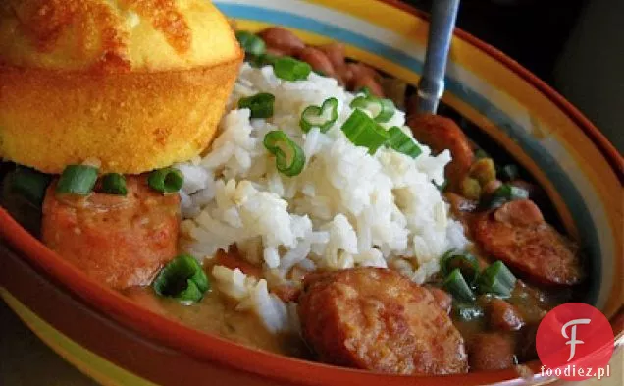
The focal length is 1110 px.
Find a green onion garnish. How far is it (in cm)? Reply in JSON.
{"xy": [182, 280], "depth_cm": 23.8}
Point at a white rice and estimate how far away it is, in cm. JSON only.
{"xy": [312, 199], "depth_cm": 26.0}
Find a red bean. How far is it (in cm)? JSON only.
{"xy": [282, 40], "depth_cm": 32.5}
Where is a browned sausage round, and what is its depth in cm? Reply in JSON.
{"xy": [378, 323], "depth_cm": 22.7}
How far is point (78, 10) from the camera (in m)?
0.229
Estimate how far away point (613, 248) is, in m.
0.277
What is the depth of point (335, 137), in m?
0.270
